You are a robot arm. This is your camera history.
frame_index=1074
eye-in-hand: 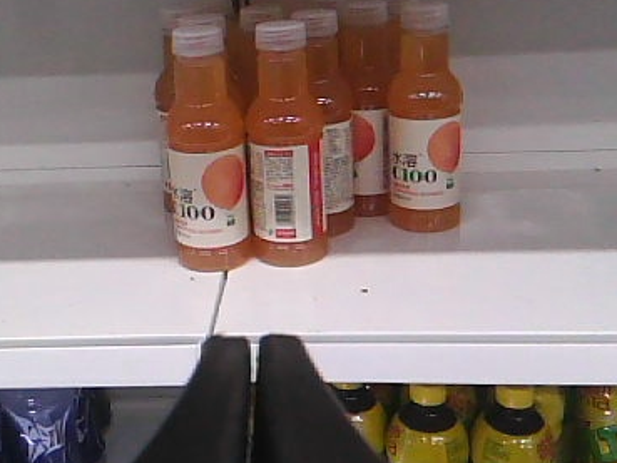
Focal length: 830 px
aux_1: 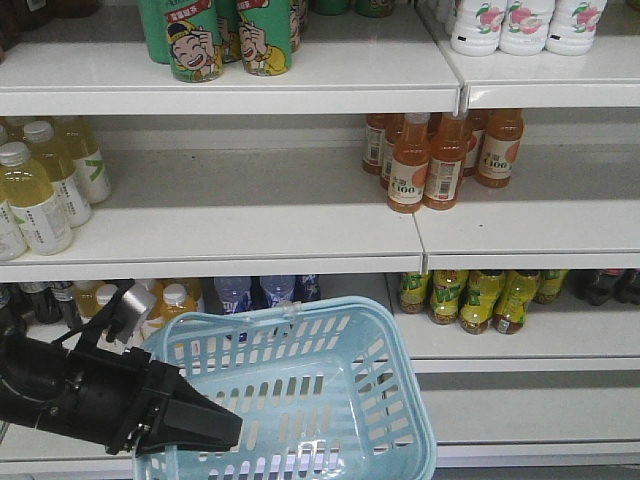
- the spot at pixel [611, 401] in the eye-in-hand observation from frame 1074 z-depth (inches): 30
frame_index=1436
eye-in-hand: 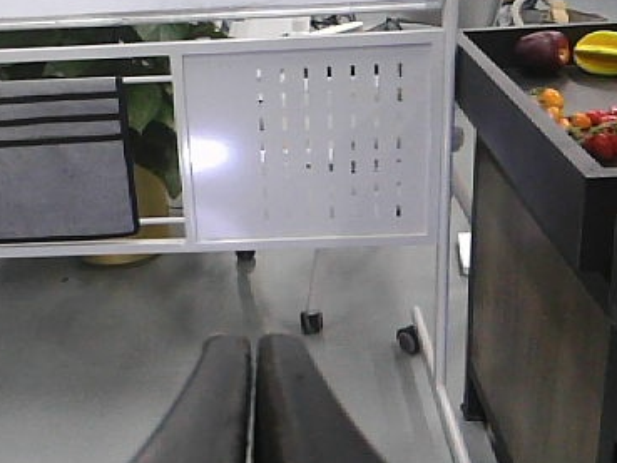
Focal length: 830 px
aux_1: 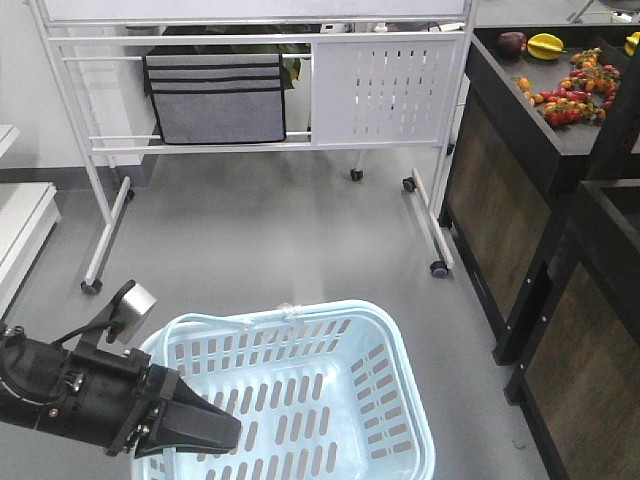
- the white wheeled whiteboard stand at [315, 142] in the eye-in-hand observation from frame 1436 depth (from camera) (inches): 56
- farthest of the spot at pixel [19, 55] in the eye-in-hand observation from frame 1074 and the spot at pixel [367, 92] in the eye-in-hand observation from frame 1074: spot at pixel [19, 55] in the eye-in-hand observation from frame 1074
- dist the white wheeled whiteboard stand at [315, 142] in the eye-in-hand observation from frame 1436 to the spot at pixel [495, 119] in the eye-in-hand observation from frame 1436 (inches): 15
